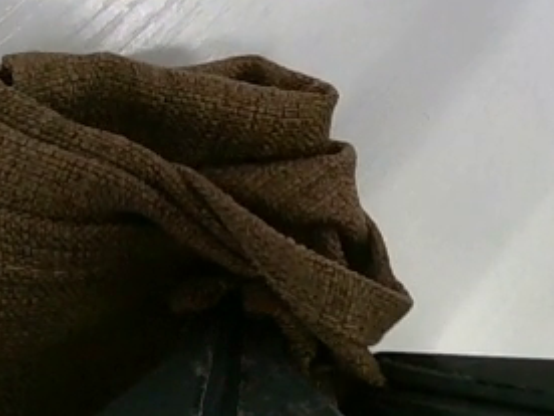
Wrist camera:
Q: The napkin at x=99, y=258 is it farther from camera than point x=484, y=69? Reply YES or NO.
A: NO
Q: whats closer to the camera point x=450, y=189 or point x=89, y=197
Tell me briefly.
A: point x=89, y=197
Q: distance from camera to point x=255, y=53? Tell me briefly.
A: Estimated at 0.155 m.
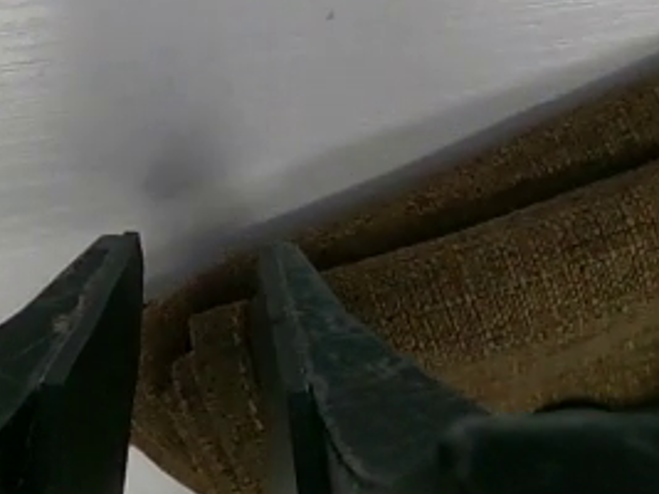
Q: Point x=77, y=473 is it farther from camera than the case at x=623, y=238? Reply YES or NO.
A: NO
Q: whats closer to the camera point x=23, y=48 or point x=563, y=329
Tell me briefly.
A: point x=23, y=48
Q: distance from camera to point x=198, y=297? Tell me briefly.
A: Estimated at 0.166 m.
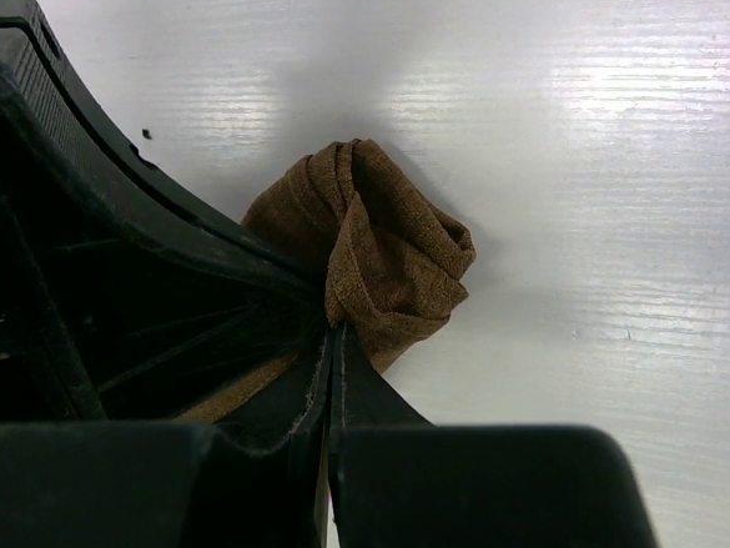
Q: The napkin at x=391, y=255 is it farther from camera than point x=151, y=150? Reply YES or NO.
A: NO
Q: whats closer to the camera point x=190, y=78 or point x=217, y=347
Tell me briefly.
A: point x=217, y=347
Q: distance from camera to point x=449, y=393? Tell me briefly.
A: Estimated at 0.199 m.
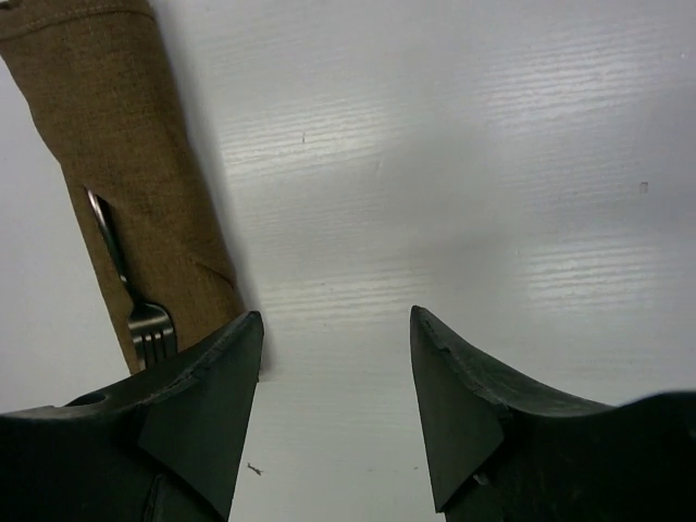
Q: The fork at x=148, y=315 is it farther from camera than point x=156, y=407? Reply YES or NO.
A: YES
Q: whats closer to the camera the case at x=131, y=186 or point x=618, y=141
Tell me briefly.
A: point x=618, y=141
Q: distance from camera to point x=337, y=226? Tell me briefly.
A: Estimated at 0.236 m.
